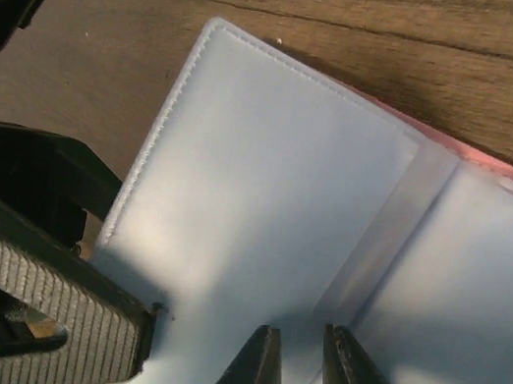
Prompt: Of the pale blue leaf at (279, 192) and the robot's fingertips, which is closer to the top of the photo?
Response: The pale blue leaf at (279, 192) is closer to the top edge than the robot's fingertips.

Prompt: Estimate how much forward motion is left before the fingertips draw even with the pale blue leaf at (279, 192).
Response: Something like 0.7 cm.

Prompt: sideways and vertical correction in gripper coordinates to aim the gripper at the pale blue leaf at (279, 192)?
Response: You'd move 0.5 cm to the left and 3.9 cm up.

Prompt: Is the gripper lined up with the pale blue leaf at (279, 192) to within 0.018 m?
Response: nope

